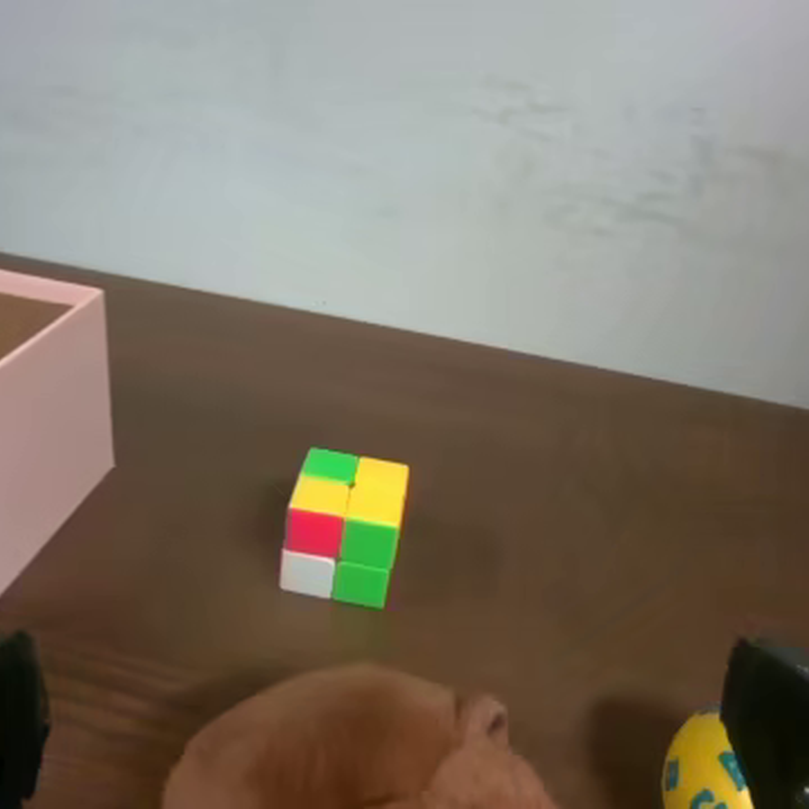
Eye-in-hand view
<question>First claim: the brown plush animal is closer to the camera than the multicolour cube located at column 347, row 502. Second claim: the multicolour cube located at column 347, row 502 is closer to the camera than the brown plush animal. Which should be accepted, the second claim or the first claim?</question>
<answer>The first claim.</answer>
<question>If someone denied that the multicolour cube located at column 347, row 502 is nearer the camera than the brown plush animal, would they be wrong or right?</question>
<answer>Right.</answer>
<question>If you slide a card upward over the picture from the bottom, which of the multicolour cube located at column 347, row 502 or the brown plush animal disappears sooner?</question>
<answer>The brown plush animal.</answer>
